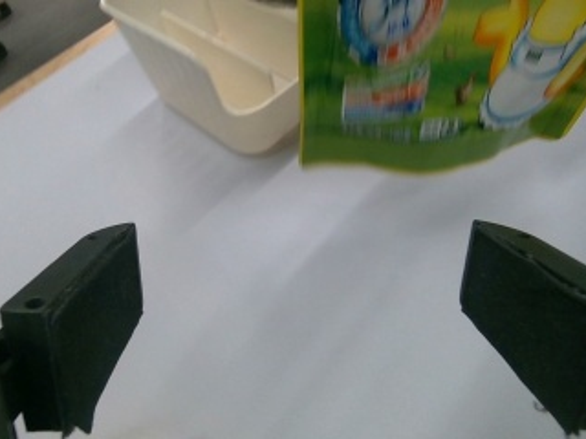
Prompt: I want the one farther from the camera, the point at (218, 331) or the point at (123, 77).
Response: point at (123, 77)

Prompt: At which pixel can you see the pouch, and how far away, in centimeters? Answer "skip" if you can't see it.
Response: (458, 83), 18.1 cm

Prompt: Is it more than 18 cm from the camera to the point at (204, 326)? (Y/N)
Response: Y.

